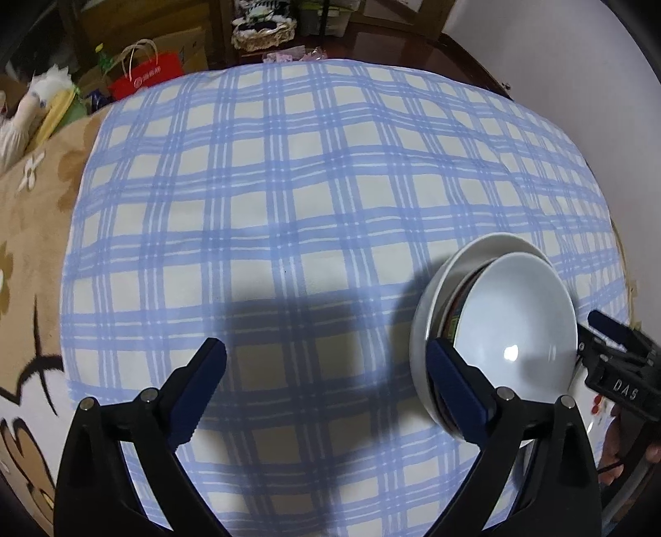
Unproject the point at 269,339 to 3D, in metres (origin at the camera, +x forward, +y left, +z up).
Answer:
(0.153, 0.036, -0.044)

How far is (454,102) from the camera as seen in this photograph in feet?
0.799

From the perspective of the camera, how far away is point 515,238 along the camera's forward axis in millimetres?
126

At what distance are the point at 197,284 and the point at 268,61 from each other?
3.164ft

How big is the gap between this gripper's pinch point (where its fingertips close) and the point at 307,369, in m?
0.036

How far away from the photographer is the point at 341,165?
0.635 feet

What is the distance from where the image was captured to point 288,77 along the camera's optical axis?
21.6 cm

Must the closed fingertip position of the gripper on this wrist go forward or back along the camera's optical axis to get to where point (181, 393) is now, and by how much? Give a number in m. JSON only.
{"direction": "back", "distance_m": 0.067}

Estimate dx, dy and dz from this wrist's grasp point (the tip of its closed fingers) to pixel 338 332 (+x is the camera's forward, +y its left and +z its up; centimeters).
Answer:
(2.9, -0.7, -0.6)

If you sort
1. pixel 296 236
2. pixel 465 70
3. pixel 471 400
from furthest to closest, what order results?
pixel 465 70 → pixel 296 236 → pixel 471 400

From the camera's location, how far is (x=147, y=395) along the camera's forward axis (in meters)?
0.057

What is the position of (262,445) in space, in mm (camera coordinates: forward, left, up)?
(134, 43, -116)

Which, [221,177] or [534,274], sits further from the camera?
[221,177]

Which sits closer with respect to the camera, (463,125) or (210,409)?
(210,409)

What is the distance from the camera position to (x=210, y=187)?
18.1cm

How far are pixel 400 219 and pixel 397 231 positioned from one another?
0.034 ft

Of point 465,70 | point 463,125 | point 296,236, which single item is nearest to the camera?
point 296,236

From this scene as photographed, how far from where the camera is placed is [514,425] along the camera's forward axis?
1.77 inches

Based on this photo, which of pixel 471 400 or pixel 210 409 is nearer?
pixel 471 400

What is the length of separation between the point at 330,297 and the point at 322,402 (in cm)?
6.9

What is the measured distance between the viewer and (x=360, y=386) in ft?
0.497

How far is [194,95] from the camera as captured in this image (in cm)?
20.0

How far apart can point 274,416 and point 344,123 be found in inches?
9.38

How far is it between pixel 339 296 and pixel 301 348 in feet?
0.138

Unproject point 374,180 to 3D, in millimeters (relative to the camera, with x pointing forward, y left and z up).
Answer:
(191, -37, 71)

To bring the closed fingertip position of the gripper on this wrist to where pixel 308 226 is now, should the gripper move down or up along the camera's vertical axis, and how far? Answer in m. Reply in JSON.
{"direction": "up", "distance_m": 0.065}

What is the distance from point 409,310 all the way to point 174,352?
163 millimetres
